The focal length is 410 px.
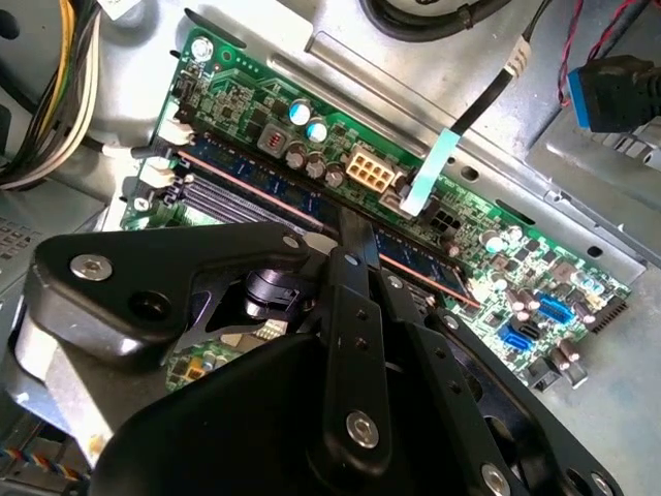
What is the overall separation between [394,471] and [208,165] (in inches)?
4.68

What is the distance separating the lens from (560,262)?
20.2 centimetres

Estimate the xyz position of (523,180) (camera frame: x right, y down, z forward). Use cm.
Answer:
(9.4, -3.2, 19.7)

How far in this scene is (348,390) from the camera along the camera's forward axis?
69 millimetres

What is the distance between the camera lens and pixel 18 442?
0.682ft

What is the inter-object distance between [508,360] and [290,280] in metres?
0.179

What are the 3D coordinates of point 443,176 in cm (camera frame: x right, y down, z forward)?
(5.1, -3.2, 18.2)

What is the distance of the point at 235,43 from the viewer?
0.157 metres

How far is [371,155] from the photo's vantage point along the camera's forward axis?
169 mm

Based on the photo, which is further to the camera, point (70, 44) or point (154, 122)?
point (154, 122)

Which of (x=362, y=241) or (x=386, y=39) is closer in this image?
(x=362, y=241)

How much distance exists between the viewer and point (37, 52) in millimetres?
162

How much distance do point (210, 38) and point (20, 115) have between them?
0.306 feet

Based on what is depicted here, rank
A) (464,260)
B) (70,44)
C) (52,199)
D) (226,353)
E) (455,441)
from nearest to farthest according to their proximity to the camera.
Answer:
(455,441)
(70,44)
(52,199)
(464,260)
(226,353)

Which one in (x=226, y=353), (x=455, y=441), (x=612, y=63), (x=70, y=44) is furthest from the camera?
(x=226, y=353)

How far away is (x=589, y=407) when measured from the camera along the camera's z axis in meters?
0.212

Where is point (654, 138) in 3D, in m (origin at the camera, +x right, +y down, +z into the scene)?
(0.096, -0.032, 0.119)

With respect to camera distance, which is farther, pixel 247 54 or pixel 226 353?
pixel 226 353

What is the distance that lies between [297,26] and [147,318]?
131mm

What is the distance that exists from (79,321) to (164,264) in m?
0.020

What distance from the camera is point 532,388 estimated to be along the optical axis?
235 millimetres

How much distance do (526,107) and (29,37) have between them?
21.0 cm

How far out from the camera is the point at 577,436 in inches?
8.32
